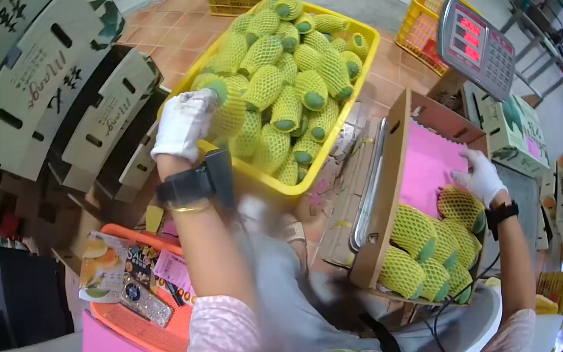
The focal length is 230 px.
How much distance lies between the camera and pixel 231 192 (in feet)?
0.921

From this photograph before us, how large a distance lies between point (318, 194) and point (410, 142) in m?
0.335

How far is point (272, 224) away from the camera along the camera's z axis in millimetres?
670

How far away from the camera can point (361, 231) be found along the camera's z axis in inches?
17.78

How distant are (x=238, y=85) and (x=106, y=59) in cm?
33.7

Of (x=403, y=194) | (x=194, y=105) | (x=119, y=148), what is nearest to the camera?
(x=194, y=105)

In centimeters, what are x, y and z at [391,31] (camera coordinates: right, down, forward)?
(60.4, -76.2, 96.2)

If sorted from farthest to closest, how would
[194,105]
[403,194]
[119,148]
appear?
[119,148]
[403,194]
[194,105]

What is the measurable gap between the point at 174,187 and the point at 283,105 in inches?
13.12

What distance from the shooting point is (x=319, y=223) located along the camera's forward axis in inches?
28.17

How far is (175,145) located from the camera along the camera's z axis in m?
0.229

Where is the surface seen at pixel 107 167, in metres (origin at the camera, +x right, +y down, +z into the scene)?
(-0.533, -0.026, 0.565)

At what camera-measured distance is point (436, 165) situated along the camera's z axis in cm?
48.1

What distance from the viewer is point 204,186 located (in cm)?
26.1

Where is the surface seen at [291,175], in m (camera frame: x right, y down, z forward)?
(0.024, -0.002, 0.545)

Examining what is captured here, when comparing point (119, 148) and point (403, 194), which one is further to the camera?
point (119, 148)

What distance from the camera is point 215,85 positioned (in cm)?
28.1

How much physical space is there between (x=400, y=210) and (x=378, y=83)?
0.684 meters

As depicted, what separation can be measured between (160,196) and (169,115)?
91 mm

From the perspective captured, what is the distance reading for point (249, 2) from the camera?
0.847 m

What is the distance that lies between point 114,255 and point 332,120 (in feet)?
2.145
